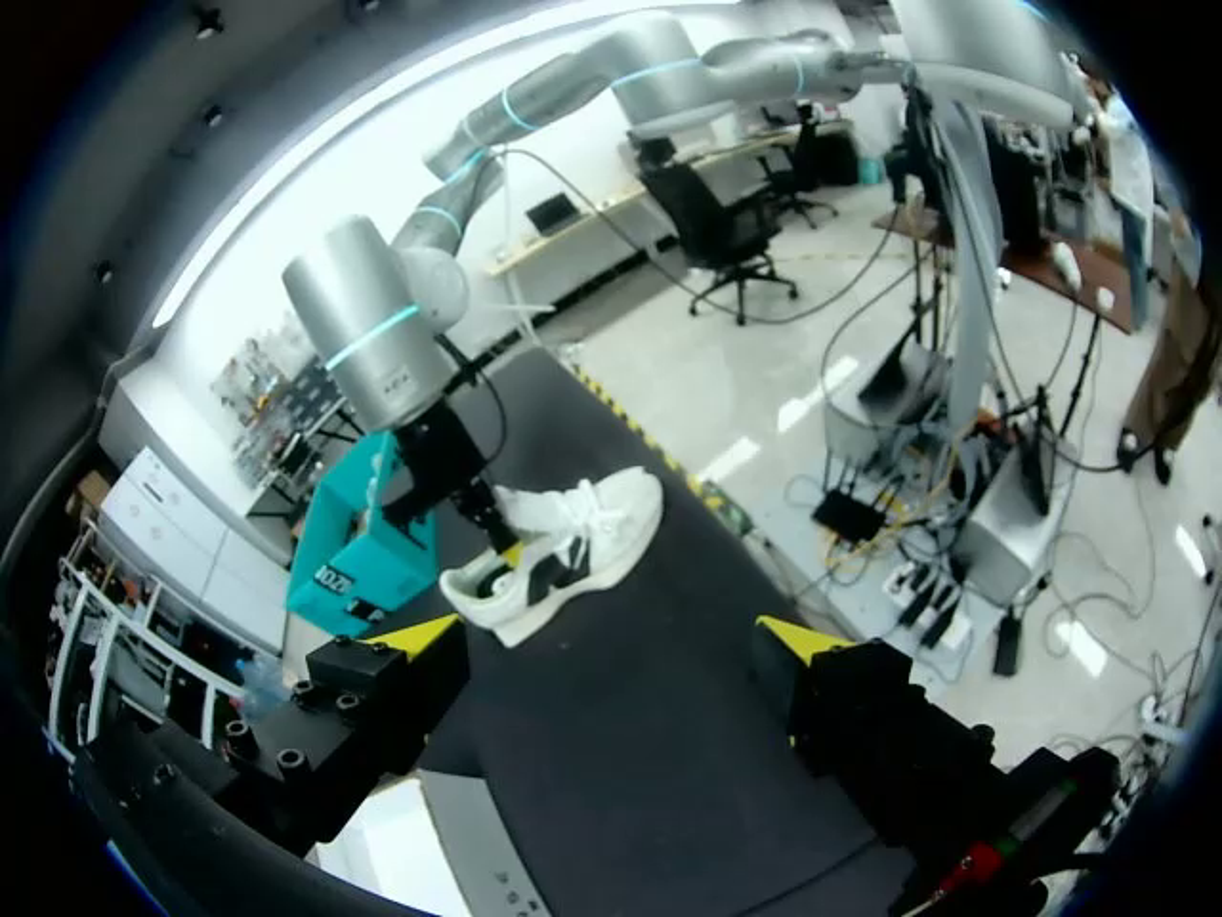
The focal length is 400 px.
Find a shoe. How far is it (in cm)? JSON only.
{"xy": [604, 524], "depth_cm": 44.9}
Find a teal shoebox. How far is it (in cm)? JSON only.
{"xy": [354, 558], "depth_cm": 52.7}
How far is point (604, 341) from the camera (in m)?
2.616
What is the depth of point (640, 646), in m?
0.403
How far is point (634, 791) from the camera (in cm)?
29.6
